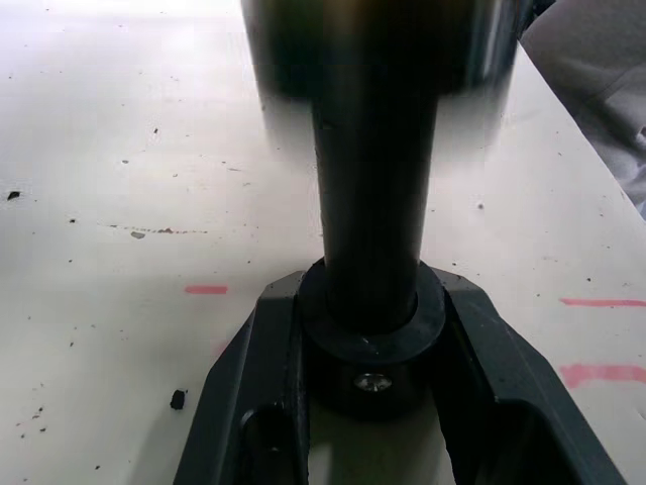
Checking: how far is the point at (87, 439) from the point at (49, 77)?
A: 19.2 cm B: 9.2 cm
A
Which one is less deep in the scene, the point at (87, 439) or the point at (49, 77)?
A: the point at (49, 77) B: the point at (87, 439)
B
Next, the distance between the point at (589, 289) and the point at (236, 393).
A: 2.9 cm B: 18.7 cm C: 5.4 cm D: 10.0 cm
D
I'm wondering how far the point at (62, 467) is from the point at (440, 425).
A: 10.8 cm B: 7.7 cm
B
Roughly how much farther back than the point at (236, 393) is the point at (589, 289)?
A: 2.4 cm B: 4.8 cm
B
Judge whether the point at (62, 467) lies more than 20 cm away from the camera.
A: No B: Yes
A
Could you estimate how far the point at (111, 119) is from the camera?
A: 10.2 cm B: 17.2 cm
B
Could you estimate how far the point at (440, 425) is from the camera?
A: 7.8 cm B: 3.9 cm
A
